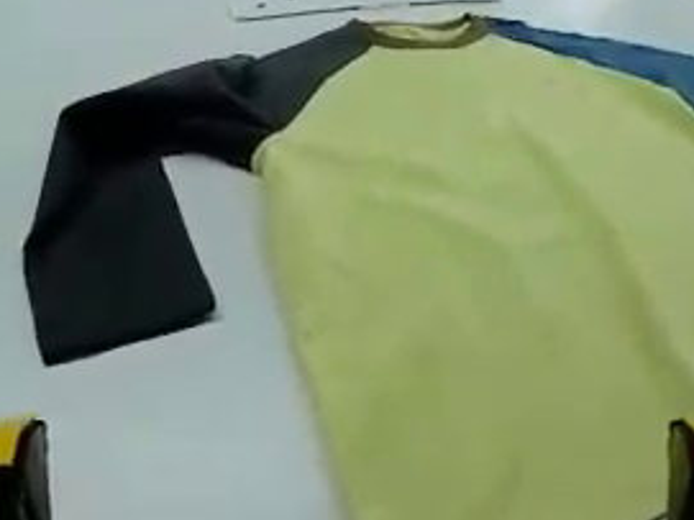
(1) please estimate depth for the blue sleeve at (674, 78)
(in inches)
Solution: ~16.4 inches.
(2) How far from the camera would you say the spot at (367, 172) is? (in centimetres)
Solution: ~30.7 centimetres.
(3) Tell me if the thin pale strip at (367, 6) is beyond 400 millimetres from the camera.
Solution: Yes.
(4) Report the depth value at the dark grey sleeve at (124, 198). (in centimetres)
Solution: ~29.1 centimetres.
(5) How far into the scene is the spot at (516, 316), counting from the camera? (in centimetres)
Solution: ~23.9 centimetres.
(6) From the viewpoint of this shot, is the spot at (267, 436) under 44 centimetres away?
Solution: Yes.
